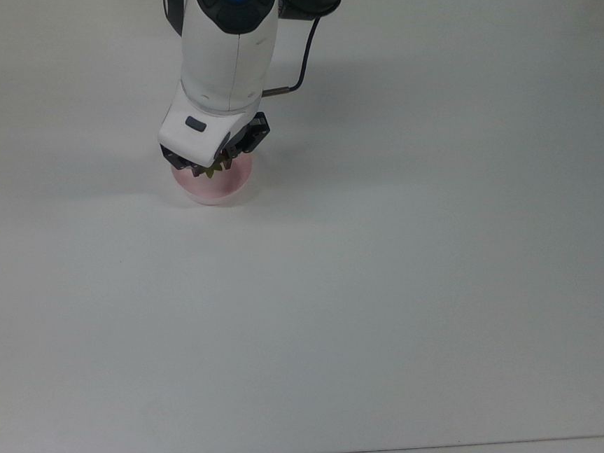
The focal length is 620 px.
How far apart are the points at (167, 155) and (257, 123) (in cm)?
11.8
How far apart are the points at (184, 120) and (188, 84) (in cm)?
3.9
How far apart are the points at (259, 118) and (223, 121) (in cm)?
15.1
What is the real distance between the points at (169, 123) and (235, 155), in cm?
19.1
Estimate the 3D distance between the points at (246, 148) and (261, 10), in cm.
30.0
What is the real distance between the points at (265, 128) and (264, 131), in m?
0.005
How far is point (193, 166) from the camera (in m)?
0.797
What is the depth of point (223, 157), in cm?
84.2
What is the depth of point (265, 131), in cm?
76.3
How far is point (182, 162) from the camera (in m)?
0.775
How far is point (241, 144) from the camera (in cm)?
80.4
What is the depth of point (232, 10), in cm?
50.9
